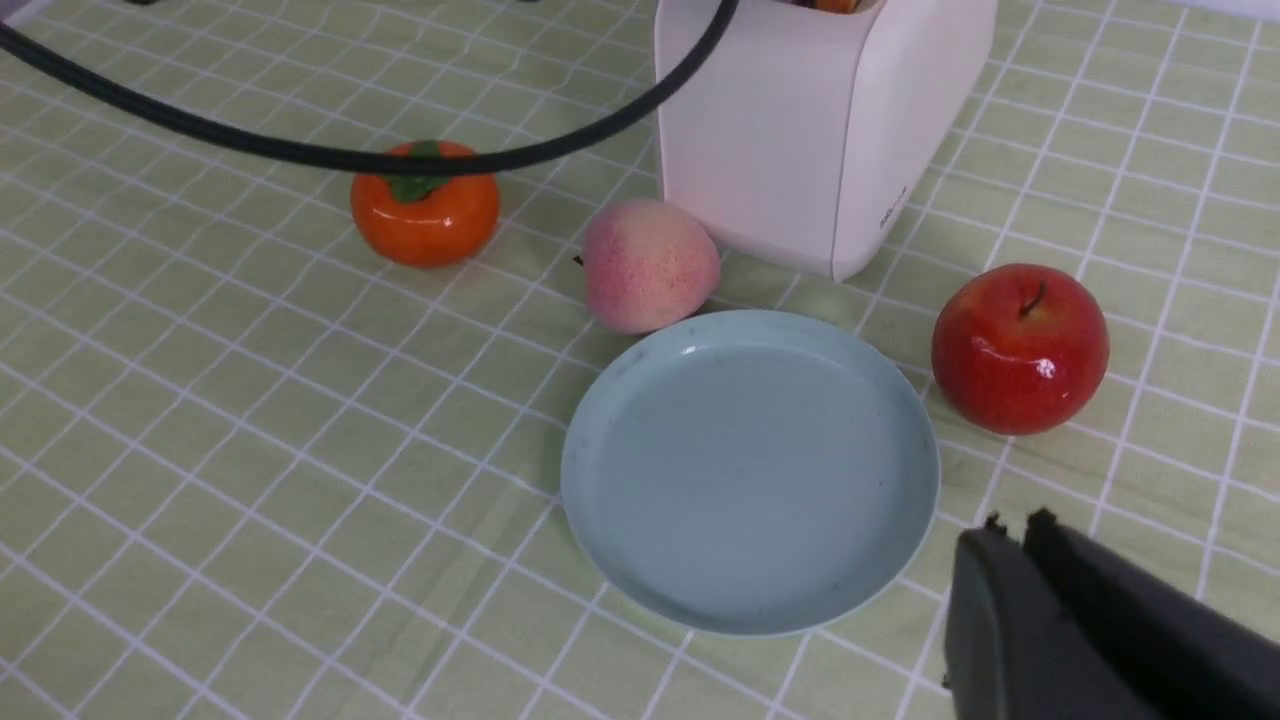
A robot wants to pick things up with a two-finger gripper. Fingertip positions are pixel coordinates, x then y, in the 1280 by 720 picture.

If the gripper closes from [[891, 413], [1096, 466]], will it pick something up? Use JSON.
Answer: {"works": false, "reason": "misses"}

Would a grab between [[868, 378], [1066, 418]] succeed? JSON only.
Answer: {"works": false, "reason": "slips"}

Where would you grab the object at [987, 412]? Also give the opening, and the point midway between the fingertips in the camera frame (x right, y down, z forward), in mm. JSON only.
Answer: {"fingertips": [[922, 325], [1118, 374]], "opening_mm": 90, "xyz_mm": [172, -13, 437]}

